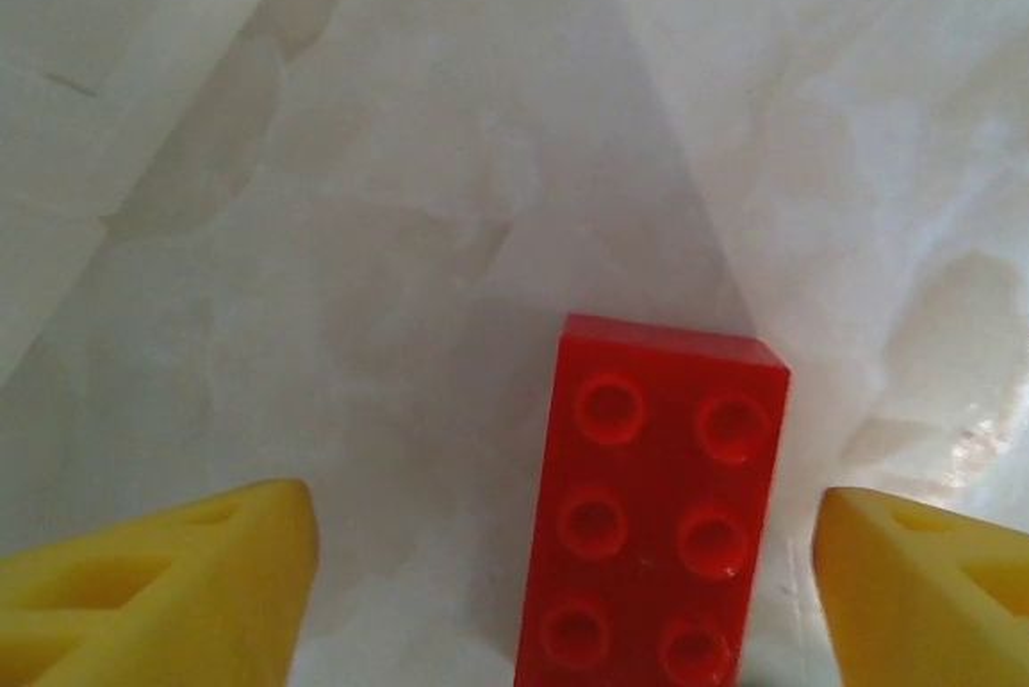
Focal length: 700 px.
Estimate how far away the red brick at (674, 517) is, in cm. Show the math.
Physical size ≈ 3.1 cm
Edge pixels: (539, 499), (761, 529)
Size in pixels = √((761 − 539)² + (529 − 499)²) = 224 px
Distance = focal length × physical size ÷ size in pixels = 700 × 3.1 ÷ 224 = 9.7 cm
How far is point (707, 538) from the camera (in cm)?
9.5
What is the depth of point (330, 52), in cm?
11.2
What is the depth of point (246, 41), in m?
0.112
